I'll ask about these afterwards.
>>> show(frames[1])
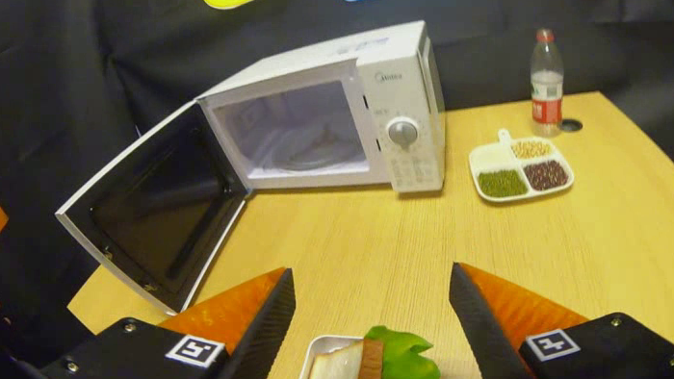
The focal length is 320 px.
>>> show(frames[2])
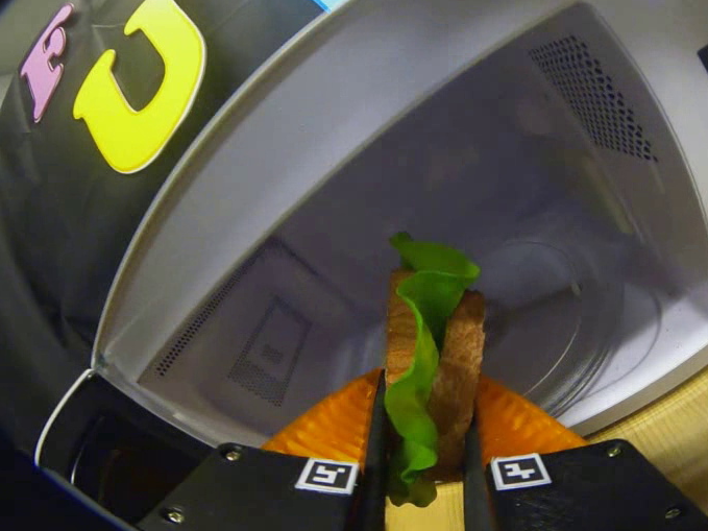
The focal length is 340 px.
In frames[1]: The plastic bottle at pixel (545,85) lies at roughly 42.1 cm from the camera.
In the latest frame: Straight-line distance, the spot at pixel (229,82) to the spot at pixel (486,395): 45.8 cm.
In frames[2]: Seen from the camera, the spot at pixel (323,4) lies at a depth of 29.8 cm.
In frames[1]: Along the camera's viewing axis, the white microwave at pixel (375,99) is 38.4 cm out.
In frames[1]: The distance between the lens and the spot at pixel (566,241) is 30.2 cm.
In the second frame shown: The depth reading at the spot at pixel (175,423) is 13.9 cm.
